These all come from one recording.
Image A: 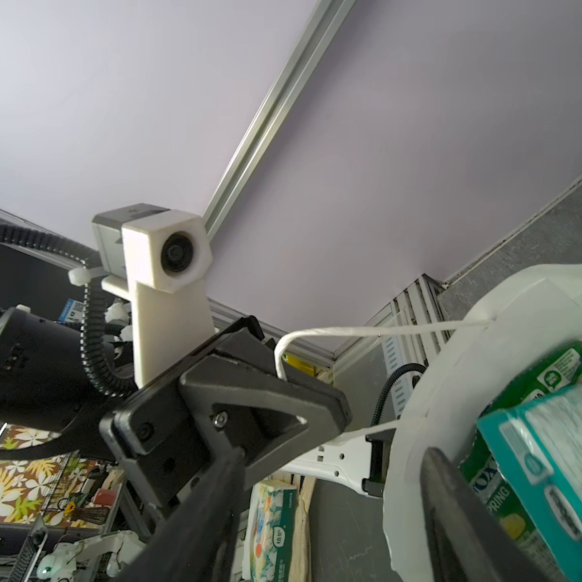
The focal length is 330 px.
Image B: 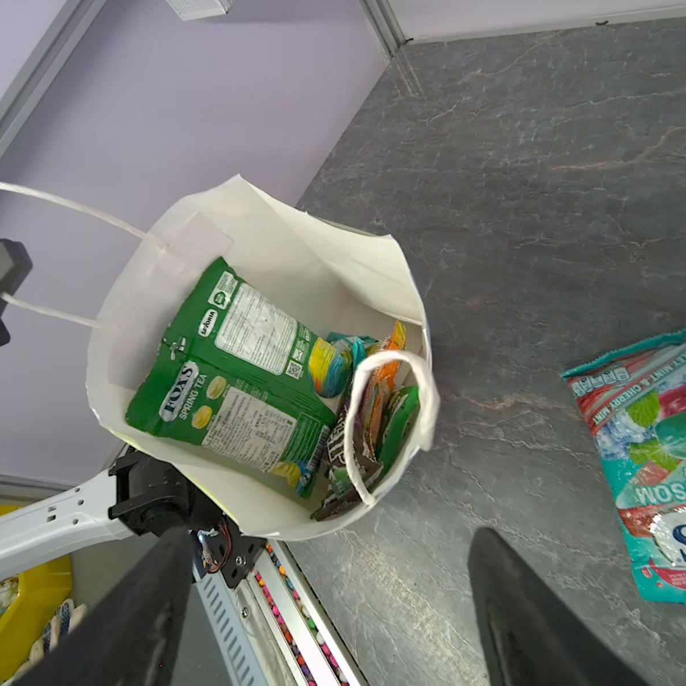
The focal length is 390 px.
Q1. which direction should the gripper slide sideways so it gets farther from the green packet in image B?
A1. right

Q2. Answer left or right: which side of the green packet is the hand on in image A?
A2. left

